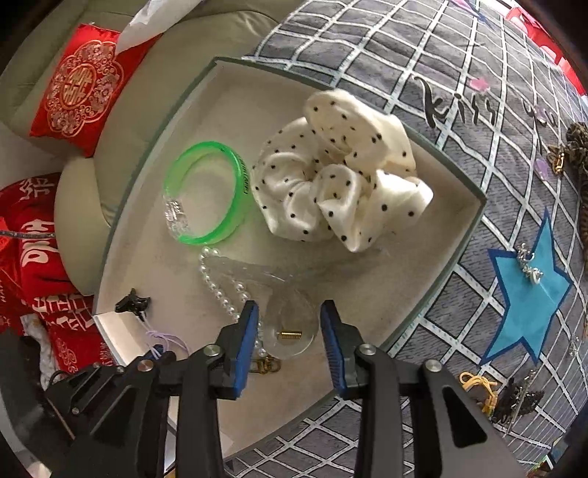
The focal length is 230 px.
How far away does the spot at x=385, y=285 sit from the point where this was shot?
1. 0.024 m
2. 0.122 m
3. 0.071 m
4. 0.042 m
2
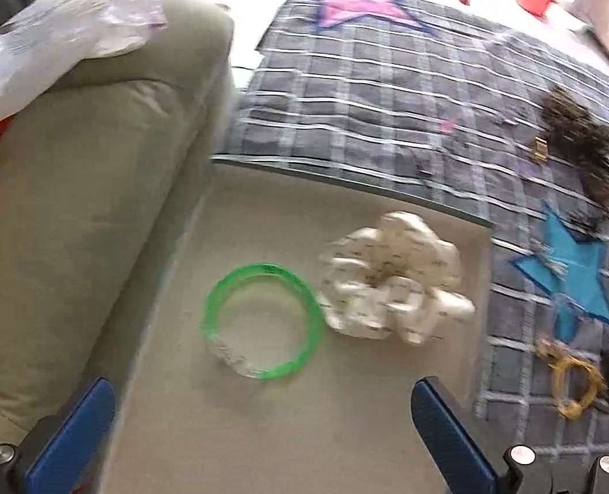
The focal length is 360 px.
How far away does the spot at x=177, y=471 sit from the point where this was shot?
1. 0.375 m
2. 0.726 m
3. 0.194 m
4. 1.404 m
3
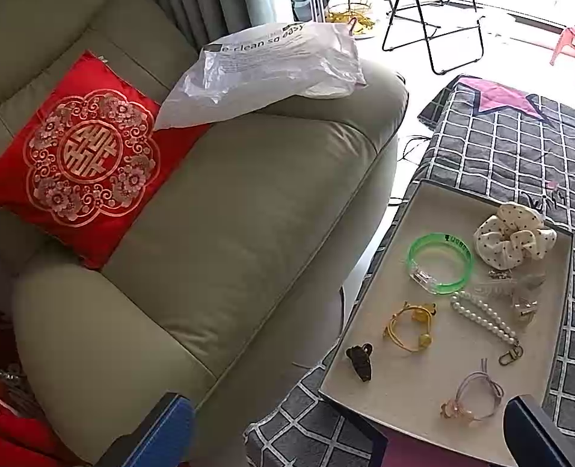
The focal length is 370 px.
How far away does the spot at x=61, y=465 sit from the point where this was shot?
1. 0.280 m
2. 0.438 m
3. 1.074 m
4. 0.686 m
2
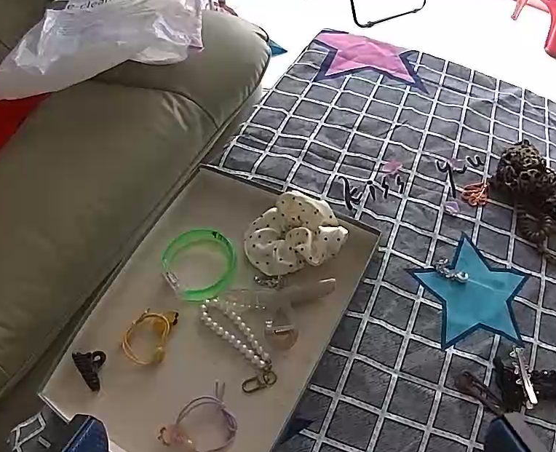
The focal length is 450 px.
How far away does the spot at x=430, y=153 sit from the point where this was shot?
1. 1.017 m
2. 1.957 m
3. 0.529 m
3
